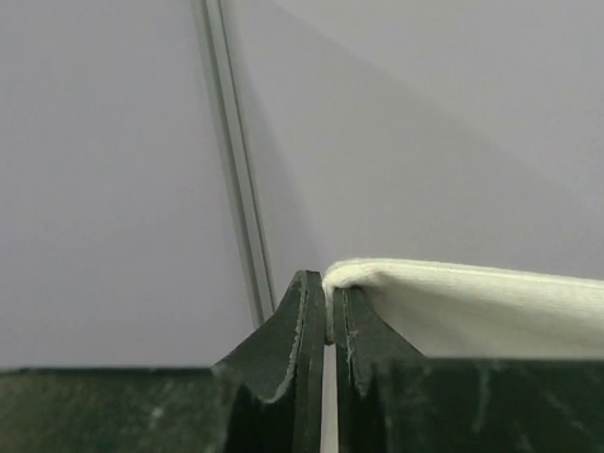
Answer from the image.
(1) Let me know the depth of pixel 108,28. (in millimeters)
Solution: 506 millimeters
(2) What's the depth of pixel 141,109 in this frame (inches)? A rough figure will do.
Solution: 21 inches
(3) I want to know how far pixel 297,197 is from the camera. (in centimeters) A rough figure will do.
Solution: 66 centimeters
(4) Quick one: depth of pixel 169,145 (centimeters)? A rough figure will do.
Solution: 58 centimeters
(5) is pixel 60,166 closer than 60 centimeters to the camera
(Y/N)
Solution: Y
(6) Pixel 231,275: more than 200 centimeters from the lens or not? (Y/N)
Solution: N
